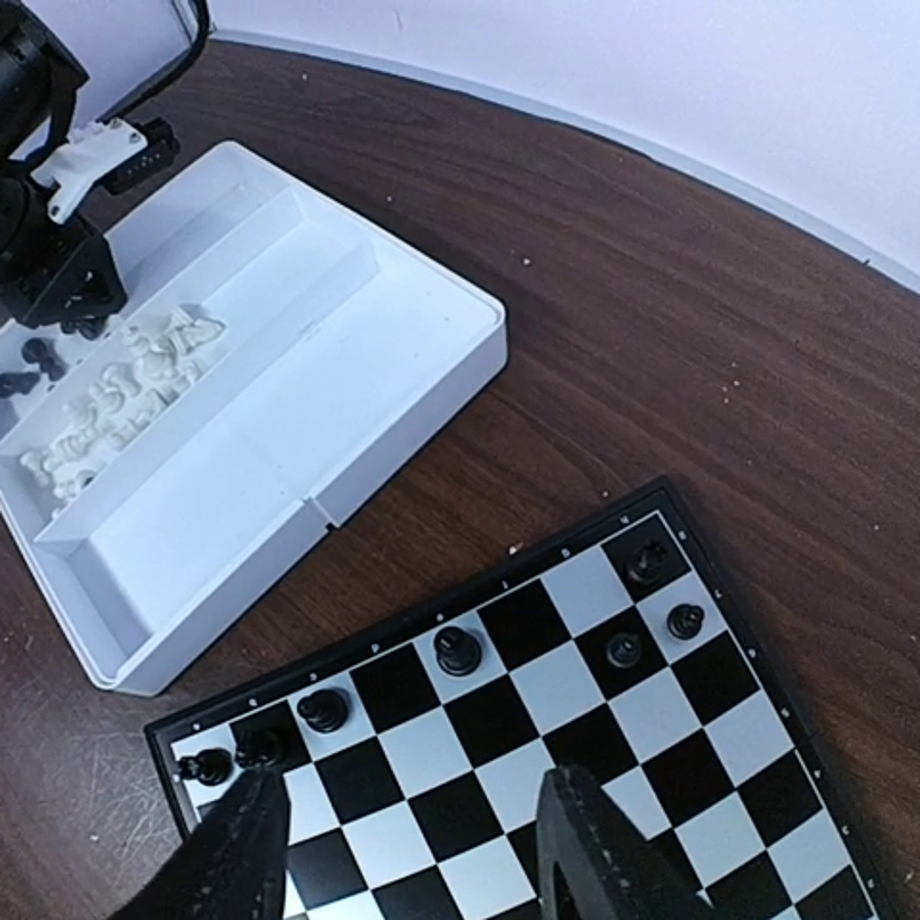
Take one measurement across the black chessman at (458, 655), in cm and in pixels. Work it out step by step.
Real span ≈ 2.1 cm
Edge pixels: (458, 627), (458, 675)
Span in pixels = 675 - 627 = 48 px
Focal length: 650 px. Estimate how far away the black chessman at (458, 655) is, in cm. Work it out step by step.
Depth = focal length * real span / span in pixels = 650 * 2.1 / 48 = 28.4 cm
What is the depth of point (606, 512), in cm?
28.9
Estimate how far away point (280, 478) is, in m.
0.342
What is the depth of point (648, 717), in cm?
24.7
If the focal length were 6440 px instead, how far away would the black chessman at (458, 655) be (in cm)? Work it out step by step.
Depth = focal length * real span / span in pixels = 6440 * 2.1 / 48 = 281.8 cm
